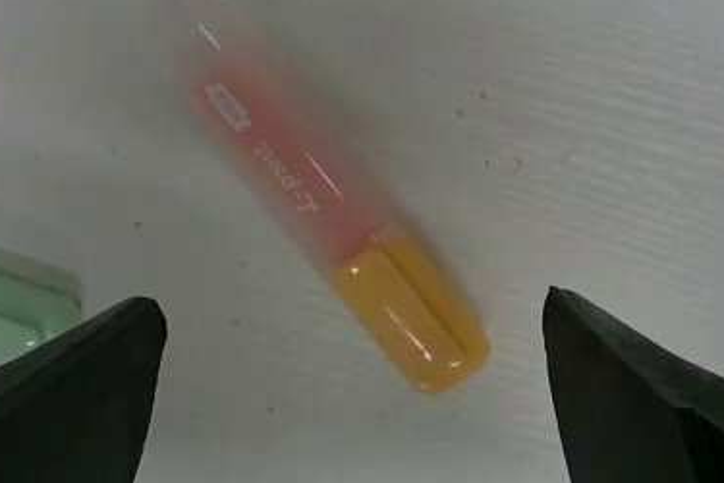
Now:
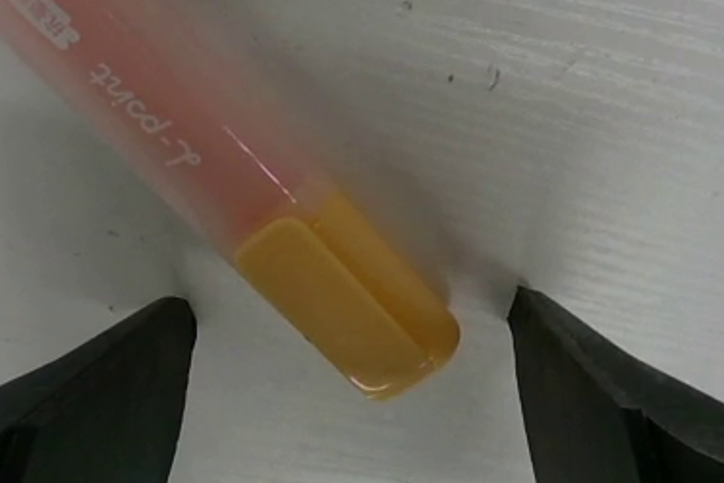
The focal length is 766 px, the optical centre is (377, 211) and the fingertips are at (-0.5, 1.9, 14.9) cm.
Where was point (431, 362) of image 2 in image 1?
[471, 365]
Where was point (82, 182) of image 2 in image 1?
[230, 225]
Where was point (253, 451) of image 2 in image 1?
[327, 445]
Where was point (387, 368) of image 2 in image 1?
[438, 369]
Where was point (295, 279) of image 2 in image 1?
[375, 295]
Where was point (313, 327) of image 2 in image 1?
[385, 335]
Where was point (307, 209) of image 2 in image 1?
[387, 245]
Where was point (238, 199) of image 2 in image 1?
[340, 236]
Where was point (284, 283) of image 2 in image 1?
[367, 297]
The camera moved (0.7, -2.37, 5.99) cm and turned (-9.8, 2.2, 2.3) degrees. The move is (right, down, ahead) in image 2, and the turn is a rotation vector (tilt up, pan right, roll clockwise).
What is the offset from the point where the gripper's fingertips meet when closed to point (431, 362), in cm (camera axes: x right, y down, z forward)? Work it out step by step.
In image 1: (471, 365)
Lens distortion: small
Without the rotation = (471, 365) rotated by (9.8, -2.2, -2.3) degrees = (443, 228)
Parallax in y = 228 − 362 = -134 px
Pixels from centre = 228 − 211 = 17 px
Depth = (focal length × move down − pixels from centre × move ahead) ÷ parallax = (766 × (-2.37) − 17 × 5.99) ÷ (-134) = (-1815.42 − 101.83) ÷ (-134) = -1917.25 ÷ (-134) = 14.3 cm
Right of the camera = (x − centre x) × depth ÷ focal length = (431 − 377) × 14.3 ÷ 766 = 1.0 cm
Down from the camera = (y − centre y) × depth ÷ focal length = (362 − 211) × 14.3 ÷ 766 = 2.8 cm
Offset = (right, down, depth) − fingertips = (1.0, 2.8, 14.3) − (-0.5, 1.9, 14.9) = (1.5, 0.9, -0.6) cm
Between the fingers? yes
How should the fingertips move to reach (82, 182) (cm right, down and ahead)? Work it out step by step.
In image 1: (230, 225)
Lens distortion: small
Without the rotation = (230, 225) rotated by (9.8, -2.2, -2.3) degrees = (195, 99)
Parallax in x = 195 − 82 = 113 px
Pixels from centre = 195 − 377 = -182 px
Depth = (focal length × move right − pixels from centre × move ahead) ÷ parallax = (766 × 0.7 − (-182) × 5.99) ÷ 113 = (536.2 − (-1090.18)) ÷ 113 = 1626.38 ÷ 113 = 14.4 cm
Right of the camera = (x − centre x) × depth ÷ focal length = (82 − 377) × 14.4 ÷ 766 = -5.5 cm
Down from the camera = (y − centre y) × depth ÷ focal length = (182 − 211) × 14.4 ÷ 766 = -0.5 cm
Offset = (right, down, depth) − fingertips = (-5.5, -0.5, 14.4) − (-0.5, 1.9, 14.9) = (-5.0, -2.4, -0.5) cm
Between the fingers? no
